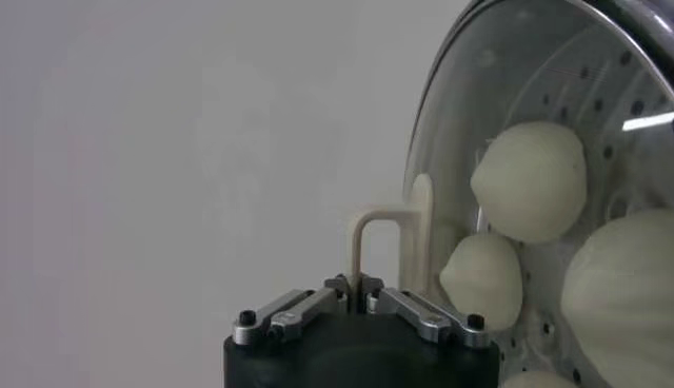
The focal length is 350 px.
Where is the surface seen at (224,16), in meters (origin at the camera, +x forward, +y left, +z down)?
(0.492, 0.163, -0.255)

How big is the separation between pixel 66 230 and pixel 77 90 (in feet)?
0.692

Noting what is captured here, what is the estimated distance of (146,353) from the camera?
54.8 centimetres

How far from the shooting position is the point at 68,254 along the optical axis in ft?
1.734

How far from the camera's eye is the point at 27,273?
523mm

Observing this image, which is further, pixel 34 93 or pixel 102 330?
pixel 102 330

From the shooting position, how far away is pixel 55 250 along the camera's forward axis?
1.723 ft

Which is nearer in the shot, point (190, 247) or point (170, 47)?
point (170, 47)

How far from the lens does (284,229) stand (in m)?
0.546

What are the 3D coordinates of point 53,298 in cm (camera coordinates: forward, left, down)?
(53.0, 44.2, 16.0)

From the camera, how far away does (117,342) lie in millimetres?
543

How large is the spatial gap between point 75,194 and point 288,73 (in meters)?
0.371

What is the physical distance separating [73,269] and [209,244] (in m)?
0.209

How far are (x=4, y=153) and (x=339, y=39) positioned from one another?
516 mm

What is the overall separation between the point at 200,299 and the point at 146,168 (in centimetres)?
22.1

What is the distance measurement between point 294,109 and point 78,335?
49.0 cm

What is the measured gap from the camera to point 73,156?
51.3cm

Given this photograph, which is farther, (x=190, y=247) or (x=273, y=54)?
(x=190, y=247)

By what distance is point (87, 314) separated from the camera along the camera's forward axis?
0.537 m

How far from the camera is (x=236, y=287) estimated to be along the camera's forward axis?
0.548 meters

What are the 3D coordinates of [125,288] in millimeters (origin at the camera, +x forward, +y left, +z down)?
(539, 334, 146)
